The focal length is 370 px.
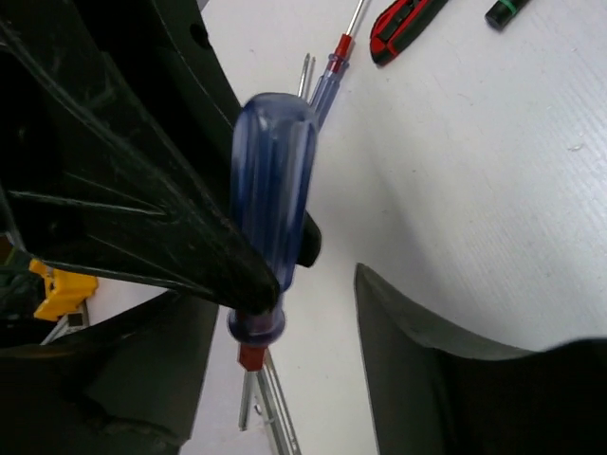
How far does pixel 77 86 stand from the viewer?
0.277ft

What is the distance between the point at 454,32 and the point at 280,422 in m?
0.427

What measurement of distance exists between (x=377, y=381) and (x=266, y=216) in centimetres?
5.8

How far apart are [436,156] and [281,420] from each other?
32.5 cm

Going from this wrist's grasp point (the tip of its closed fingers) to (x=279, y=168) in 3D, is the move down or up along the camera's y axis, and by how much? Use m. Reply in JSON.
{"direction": "up", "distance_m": 0.031}

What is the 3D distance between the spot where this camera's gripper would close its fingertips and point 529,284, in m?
0.205

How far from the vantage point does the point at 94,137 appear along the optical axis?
0.324 ft

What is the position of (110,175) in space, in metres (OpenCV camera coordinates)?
(-0.054, -0.016, 0.103)

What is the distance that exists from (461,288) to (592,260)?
8.8 centimetres

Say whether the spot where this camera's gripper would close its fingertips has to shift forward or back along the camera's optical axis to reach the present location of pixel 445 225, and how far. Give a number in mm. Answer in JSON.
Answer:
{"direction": "forward", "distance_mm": 158}

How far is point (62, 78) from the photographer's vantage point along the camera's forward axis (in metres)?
0.082

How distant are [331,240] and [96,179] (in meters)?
0.292

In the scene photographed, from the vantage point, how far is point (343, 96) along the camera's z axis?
0.386 m

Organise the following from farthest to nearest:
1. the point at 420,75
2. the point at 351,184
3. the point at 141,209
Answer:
the point at 351,184 > the point at 420,75 > the point at 141,209

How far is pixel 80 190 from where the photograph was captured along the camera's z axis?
108 mm

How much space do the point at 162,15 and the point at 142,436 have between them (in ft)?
0.365

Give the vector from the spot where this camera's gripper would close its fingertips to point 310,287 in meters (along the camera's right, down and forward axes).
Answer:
(0.014, 0.042, 0.250)

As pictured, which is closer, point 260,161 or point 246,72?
point 260,161

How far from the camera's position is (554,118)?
26.0 centimetres

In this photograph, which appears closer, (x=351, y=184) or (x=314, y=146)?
(x=314, y=146)

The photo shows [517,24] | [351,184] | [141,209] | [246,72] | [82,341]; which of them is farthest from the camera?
[246,72]

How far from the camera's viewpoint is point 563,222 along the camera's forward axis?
253 mm

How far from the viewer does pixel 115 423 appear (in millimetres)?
67

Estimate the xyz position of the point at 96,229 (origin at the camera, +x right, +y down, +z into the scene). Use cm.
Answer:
(-6.7, -0.1, 11.9)

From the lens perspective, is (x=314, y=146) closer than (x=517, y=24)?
Yes

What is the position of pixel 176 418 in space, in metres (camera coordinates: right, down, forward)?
(-0.033, 0.049, 0.097)

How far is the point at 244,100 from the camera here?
49.5 cm
